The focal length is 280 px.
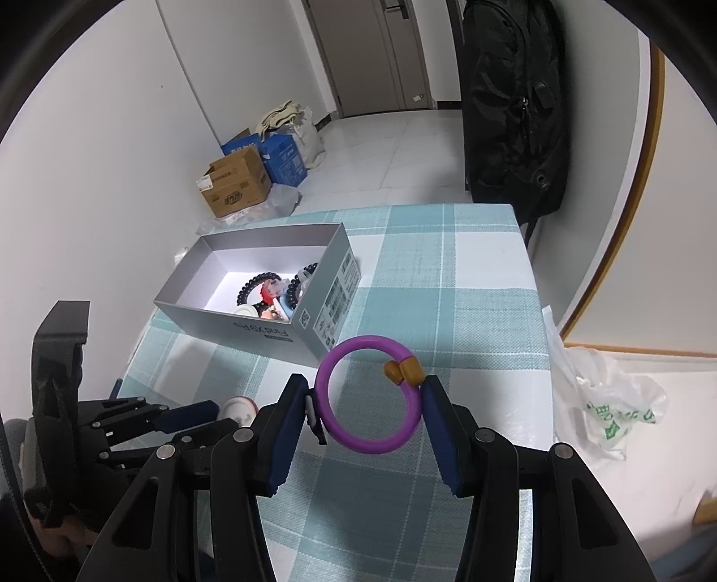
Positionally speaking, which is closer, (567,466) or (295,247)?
(567,466)

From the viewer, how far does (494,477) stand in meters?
0.056

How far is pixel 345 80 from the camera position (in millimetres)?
1766

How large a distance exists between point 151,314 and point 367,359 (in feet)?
3.574

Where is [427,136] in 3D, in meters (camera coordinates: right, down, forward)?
(0.388, -1.088, 1.447)

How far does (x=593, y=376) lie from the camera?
41.1cm

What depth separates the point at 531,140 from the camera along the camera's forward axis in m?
0.277

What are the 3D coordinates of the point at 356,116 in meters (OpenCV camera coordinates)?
(-0.086, -1.730, 2.023)

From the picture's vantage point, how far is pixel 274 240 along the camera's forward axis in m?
0.242

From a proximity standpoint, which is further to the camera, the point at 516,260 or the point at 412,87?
the point at 412,87

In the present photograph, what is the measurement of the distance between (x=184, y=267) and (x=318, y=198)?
3.482 ft

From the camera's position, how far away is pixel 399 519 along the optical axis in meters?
0.128

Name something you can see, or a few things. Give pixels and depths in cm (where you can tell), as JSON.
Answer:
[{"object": "plastic bag", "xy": [614, 412]}, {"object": "purple ring bracelet", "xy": [341, 430]}, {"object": "black backpack", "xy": [511, 103], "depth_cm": 25.1}]

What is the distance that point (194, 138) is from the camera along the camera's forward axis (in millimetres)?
891

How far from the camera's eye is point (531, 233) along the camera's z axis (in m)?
0.512

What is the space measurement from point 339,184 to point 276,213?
366 mm

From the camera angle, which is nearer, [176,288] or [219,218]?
[176,288]

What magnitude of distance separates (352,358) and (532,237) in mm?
547
